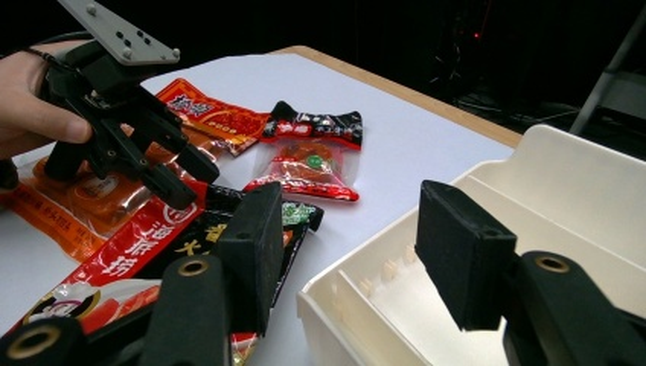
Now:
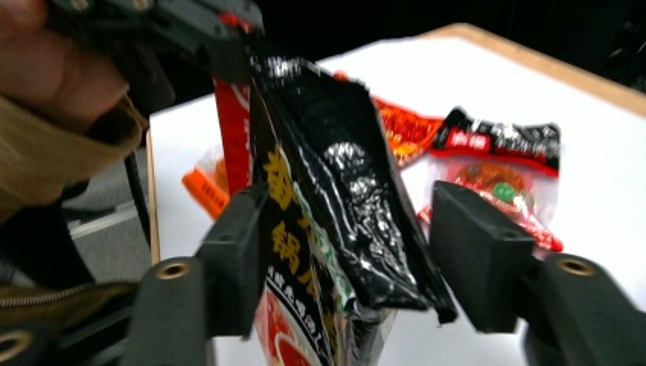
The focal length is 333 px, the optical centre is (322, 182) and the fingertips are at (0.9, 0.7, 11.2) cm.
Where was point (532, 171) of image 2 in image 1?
[341, 147]
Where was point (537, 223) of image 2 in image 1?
[339, 182]
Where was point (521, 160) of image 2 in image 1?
[334, 139]
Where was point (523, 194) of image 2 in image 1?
[329, 162]
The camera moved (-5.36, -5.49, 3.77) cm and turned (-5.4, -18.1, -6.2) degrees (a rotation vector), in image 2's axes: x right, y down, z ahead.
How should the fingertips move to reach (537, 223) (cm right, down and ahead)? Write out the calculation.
In image 1: (339, 182)
Lens distortion: small
Corrected for the turn = (339, 182) rotated by (5.4, 18.1, 6.2) degrees = (452, 157)
Disparity in x = 452 - 537 = -85 px
Pixels from centre = 452 - 322 = 130 px
Depth = (focal length * move right - pixels from centre * move ahead) / disparity = (333 * (-5.36) - 130 * 3.77) / (-85) = (-1784.88 - 490.1) / (-85) = -2274.98 / (-85) = 26.8 cm
Right of the camera ~ 17.5 cm
Down from the camera ~ 3.3 cm
From the fingertips = (right, down, depth) - fingertips = (17.5, 3.3, 26.8) - (0.9, 0.7, 11.2) = (16.6, 2.6, 15.6) cm
If I closed now, would that point be between the fingertips? no
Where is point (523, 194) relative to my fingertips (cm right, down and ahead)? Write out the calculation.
In image 1: (329, 162)
Lens distortion: small
Corrected for the turn = (329, 162) rotated by (5.4, 18.1, 6.2) degrees = (443, 135)
Disparity in x = 443 - 523 = -80 px
Pixels from centre = 443 - 322 = 121 px
Depth = (focal length * move right - pixels from centre * move ahead) / disparity = (333 * (-5.36) - 121 * 3.77) / (-80) = (-1784.88 - 456.17) / (-80) = -2241.05 / (-80) = 28.0 cm
Right of the camera ~ 17.1 cm
Down from the camera ~ 1.0 cm
From the fingertips = (right, down, depth) - fingertips = (17.1, 1.0, 28.0) - (0.9, 0.7, 11.2) = (16.2, 0.3, 16.8) cm
If I closed now, would that point be between the fingertips? no
